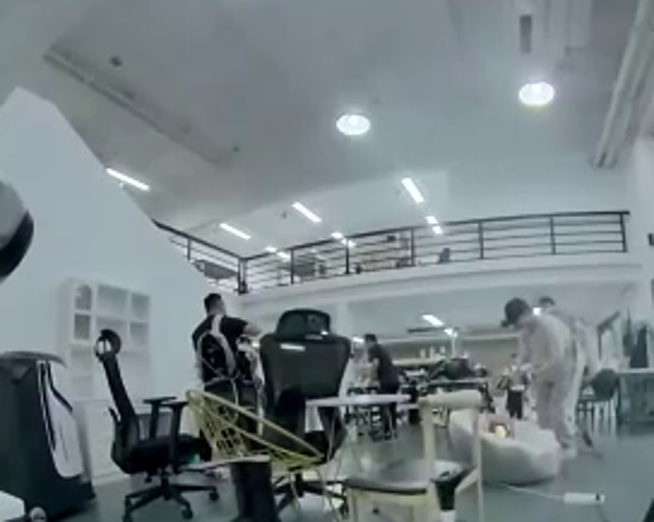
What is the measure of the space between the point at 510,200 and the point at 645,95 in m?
2.81

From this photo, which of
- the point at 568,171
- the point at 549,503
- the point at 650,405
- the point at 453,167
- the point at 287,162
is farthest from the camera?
the point at 287,162

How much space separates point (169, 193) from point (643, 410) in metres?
9.69

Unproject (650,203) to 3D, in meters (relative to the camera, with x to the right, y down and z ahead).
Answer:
(4.335, -1.231, 3.980)

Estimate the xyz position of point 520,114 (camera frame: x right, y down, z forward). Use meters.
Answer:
(2.906, -2.634, 5.620)

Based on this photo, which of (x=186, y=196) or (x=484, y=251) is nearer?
(x=484, y=251)

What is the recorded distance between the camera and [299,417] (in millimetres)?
1840

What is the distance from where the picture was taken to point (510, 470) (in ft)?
5.70

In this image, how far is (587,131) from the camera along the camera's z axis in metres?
5.31

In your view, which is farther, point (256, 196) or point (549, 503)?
point (256, 196)

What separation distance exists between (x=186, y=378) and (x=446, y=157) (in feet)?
17.93

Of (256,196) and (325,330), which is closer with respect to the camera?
(325,330)

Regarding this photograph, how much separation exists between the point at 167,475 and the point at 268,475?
2.35m

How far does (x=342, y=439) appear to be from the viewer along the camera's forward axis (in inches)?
75.36

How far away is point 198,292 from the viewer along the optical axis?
524.0 cm

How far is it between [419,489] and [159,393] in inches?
155.25

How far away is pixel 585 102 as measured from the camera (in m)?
4.93

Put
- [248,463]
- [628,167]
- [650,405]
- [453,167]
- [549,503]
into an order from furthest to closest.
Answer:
[453,167]
[628,167]
[650,405]
[549,503]
[248,463]

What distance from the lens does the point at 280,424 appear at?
1.84 metres

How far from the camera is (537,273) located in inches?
202.68

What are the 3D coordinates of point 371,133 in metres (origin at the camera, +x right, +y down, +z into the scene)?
(0.689, -2.292, 6.879)

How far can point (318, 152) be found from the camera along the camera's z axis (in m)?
7.46

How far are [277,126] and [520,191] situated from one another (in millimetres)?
4412
